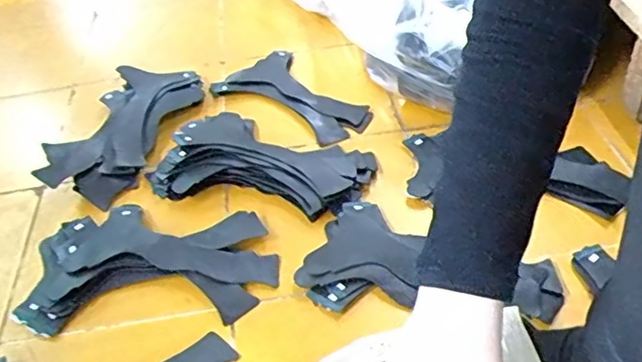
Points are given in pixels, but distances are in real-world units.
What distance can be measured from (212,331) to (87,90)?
0.444m

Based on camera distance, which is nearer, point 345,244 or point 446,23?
point 345,244

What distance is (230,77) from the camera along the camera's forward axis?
76.7 centimetres

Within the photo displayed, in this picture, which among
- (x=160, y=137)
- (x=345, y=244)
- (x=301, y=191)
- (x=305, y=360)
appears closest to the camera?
(x=305, y=360)

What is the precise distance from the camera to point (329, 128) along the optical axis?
26.81 inches

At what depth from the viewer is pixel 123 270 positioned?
0.548 meters

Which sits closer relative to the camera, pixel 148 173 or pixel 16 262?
pixel 16 262

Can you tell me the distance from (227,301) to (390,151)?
0.791 ft

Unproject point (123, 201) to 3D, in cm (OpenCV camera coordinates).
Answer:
(-20.5, 2.2, 62.9)

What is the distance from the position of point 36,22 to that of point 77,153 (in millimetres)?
439

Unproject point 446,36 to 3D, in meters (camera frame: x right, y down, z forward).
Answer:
(0.132, -0.152, 0.636)

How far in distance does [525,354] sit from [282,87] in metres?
0.495

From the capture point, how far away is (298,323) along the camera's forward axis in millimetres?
507

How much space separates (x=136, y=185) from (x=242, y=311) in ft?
0.685

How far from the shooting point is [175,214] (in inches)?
23.91

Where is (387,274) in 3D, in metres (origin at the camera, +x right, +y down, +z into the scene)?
(0.057, 0.080, 0.519)

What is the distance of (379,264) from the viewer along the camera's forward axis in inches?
20.68

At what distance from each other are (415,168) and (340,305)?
0.616 ft

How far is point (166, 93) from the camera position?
2.402ft

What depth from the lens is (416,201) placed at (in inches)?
23.15

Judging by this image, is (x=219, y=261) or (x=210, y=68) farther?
(x=210, y=68)

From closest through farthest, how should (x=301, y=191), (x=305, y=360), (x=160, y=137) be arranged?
(x=305, y=360), (x=301, y=191), (x=160, y=137)

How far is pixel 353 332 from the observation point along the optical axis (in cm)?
49.4
